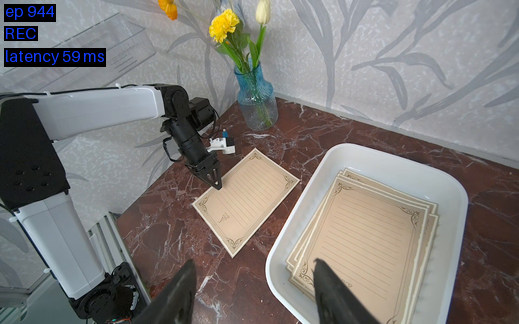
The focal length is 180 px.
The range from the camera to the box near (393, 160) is 395 millimetres.
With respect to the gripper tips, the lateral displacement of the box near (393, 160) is 300 millimetres right.
